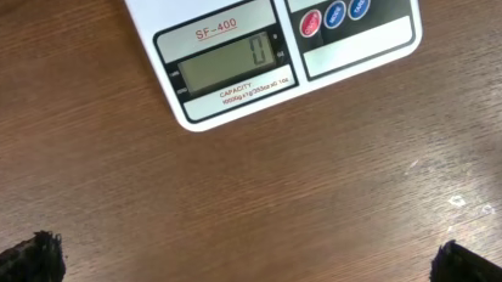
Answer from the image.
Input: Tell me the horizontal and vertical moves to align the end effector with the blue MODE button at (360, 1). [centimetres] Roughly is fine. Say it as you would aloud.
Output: right by six centimetres, then up by four centimetres
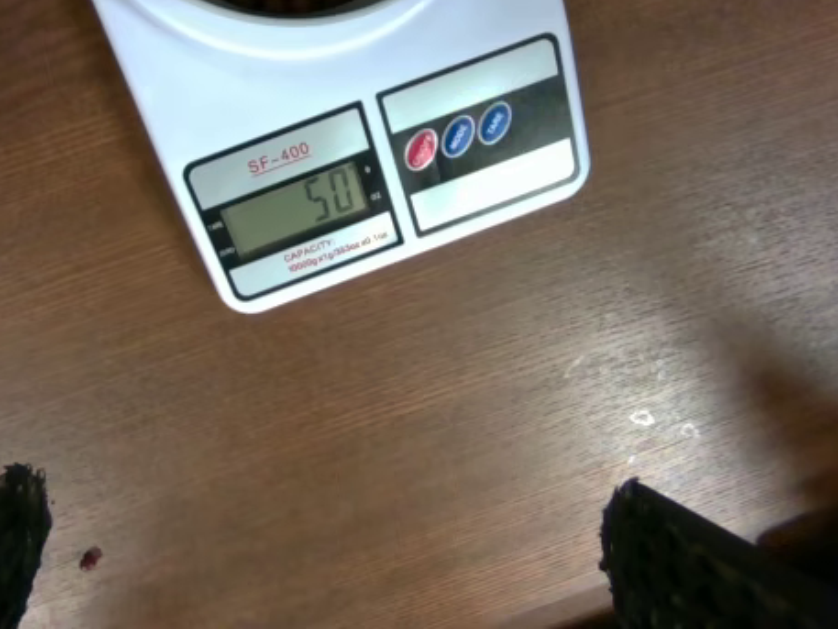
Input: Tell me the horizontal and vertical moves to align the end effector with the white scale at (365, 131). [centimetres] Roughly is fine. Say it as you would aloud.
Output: right by one centimetre, then up by three centimetres
